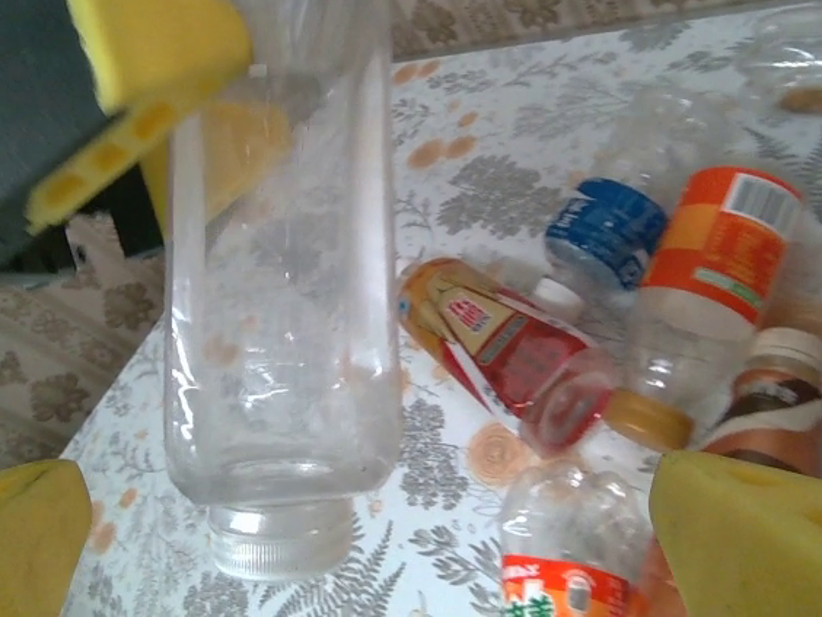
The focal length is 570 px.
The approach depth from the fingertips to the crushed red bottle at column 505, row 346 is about 19.6 cm.
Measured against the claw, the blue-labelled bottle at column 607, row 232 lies right.
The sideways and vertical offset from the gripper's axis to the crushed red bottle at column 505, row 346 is 7.9 cm right and 10.1 cm down.
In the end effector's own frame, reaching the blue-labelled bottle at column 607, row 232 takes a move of 14.3 cm right, 5.0 cm down and 23.6 cm forward.
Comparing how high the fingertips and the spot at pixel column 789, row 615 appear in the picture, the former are higher.
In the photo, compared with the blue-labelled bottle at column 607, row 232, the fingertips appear lower.
